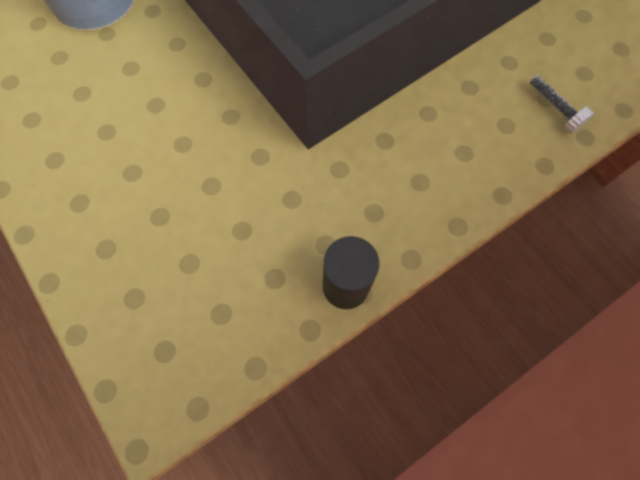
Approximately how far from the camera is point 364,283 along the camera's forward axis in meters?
0.241

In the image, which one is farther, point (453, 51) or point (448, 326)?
point (448, 326)

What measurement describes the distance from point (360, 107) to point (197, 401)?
21.7 cm

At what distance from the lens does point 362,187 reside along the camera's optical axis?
317mm

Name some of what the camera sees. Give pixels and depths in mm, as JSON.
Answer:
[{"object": "bolt", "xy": [562, 105], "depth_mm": 325}]

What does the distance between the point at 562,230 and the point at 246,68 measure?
1083mm

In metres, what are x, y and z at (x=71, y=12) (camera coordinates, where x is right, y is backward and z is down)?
(-0.181, -0.339, -0.165)

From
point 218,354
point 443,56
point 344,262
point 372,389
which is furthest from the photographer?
point 372,389

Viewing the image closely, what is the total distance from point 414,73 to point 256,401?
24.5 centimetres

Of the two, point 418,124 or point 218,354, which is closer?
point 218,354

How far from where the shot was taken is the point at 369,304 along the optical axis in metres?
0.290

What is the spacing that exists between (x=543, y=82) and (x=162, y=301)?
0.983 ft

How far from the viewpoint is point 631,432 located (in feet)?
1.656

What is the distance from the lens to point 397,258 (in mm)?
300

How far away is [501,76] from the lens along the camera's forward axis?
13.67 inches

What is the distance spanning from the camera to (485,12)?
0.326m

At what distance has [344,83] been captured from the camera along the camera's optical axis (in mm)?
284

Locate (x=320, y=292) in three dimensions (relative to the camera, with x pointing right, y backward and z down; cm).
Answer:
(0.0, -29.3, 3.3)
